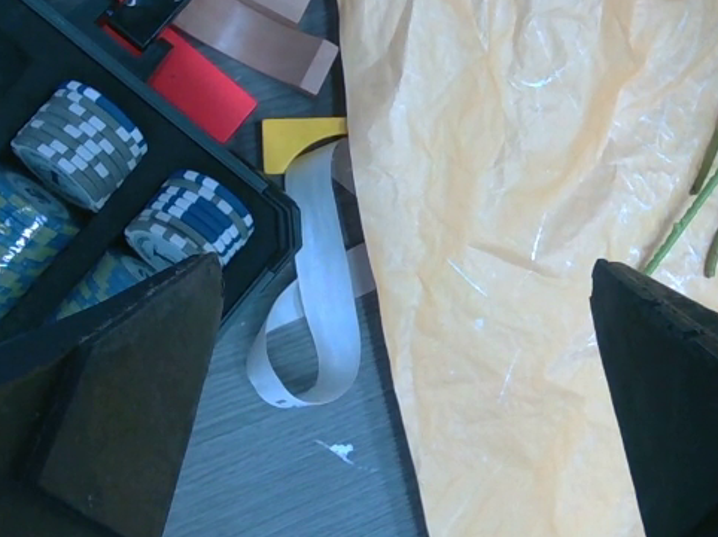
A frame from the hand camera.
### What's the sideways correction so the jaws line up with the open poker-chip case at column 82, row 140?
left 116 millimeters

